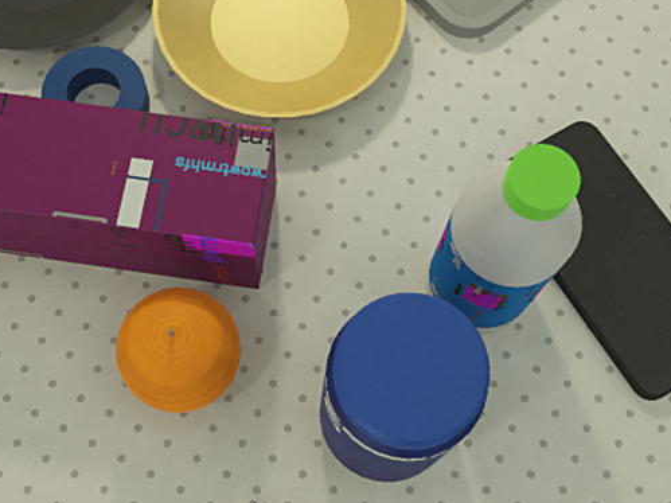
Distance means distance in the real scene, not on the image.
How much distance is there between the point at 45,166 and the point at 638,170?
343 mm

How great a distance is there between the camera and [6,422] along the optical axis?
499 mm

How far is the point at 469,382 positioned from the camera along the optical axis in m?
0.389

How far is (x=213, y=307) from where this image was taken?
474mm

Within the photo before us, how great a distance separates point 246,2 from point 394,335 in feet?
0.939

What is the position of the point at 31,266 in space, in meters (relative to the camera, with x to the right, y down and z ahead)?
(-0.175, 0.009, 0.528)

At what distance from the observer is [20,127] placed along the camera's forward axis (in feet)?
1.559

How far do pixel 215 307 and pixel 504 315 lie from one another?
0.150 m

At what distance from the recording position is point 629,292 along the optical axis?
530mm

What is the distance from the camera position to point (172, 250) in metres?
0.484

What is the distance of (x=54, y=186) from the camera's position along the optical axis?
0.465 metres

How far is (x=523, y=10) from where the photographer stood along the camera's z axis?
0.599m

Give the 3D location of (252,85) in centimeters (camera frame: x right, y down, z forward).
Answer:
(-5.1, -10.1, 56.5)
